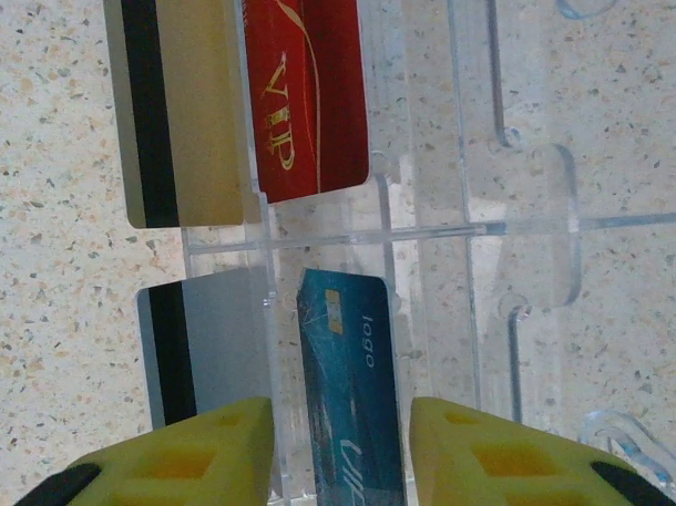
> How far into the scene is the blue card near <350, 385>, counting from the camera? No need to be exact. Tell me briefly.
Close to 10 cm.
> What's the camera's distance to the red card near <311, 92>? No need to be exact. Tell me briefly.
I'd say 10 cm.
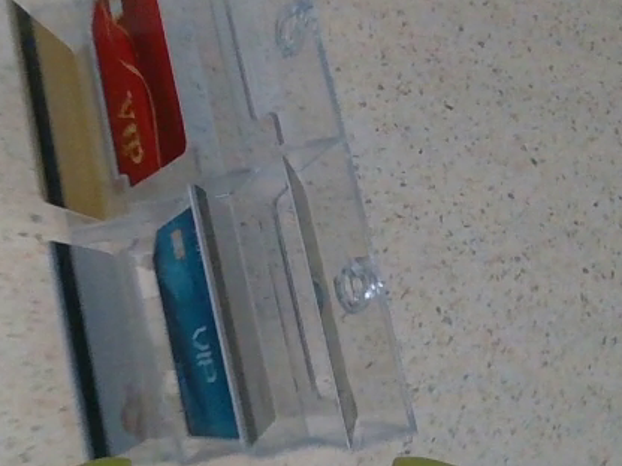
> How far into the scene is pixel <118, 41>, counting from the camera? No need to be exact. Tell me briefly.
Close to 24 cm.
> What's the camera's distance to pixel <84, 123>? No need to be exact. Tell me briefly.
I'd say 26 cm.
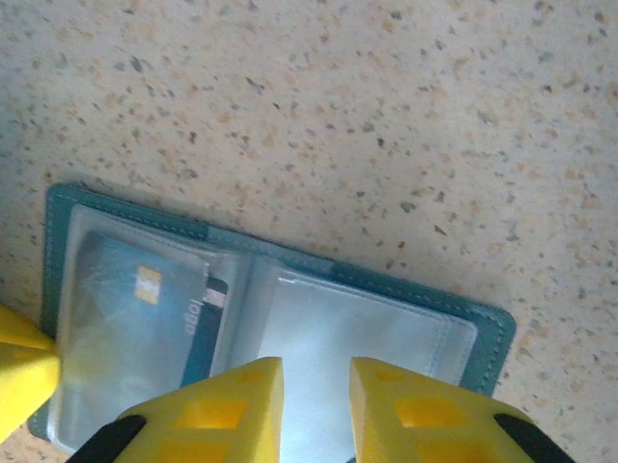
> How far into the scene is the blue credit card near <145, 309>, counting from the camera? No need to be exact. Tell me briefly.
Close to 12 cm.
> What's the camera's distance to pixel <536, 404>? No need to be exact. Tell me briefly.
I'd say 12 cm.
